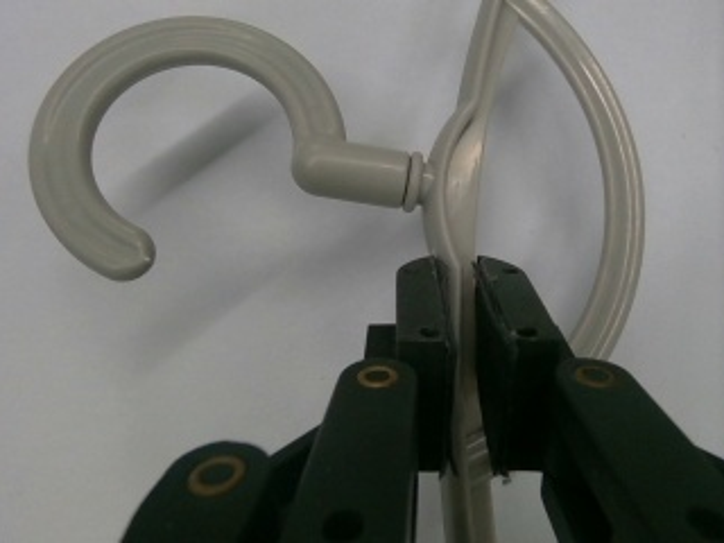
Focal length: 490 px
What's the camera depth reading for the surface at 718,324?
12.4 cm
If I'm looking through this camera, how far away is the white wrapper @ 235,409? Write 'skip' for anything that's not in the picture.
skip
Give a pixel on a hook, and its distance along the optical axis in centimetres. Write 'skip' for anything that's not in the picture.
64,134, 10.0 cm
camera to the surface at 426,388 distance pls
7.5 cm
